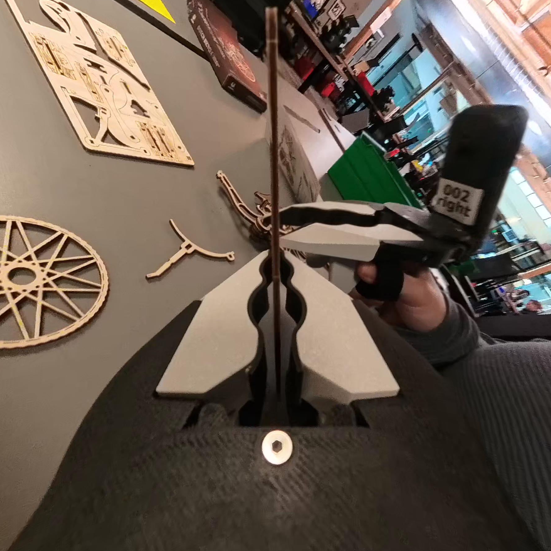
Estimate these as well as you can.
Q: So how far is the curved T-shaped wooden strut at <181, 254> from the grey table at <79, 206>? (Unit: centimetres)
A: 6.4 centimeters
Q: So how far is the loose round star-spoked wooden wheel at <25, 280> from point <26, 390>? (Unit: centimetres)
A: 5.0 centimeters
Q: So how far is point <17, 488> from point <225, 338>? (Unit: centimetres)
A: 9.6 centimeters
Q: So how far is point <365, 87> from point <293, 183>? (Unit: centimetres)
A: 487.1 centimeters
Q: So how far is point <56, 451> from point <497, 309>? (Unit: centimetres)
A: 558.6 centimeters
